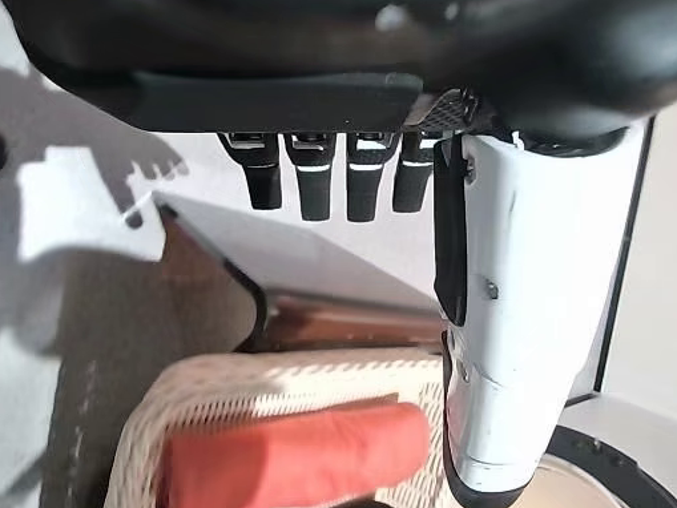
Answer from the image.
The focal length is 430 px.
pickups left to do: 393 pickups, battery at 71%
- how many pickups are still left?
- there are 393 pickups left to do.
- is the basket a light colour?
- yes, it's whitish
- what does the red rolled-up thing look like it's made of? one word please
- fabric
- how much further back is point 645,314 compared to point 563,448
Give it in cm.
- approximately 96 cm
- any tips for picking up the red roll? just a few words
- grip gently around the middle
- Tell me the distance between the camera and the red roll at 294,468. Give it in cm.
- approximately 29 cm
- What's the camera's distance to point 64,386? Give it in cm.
- approximately 52 cm
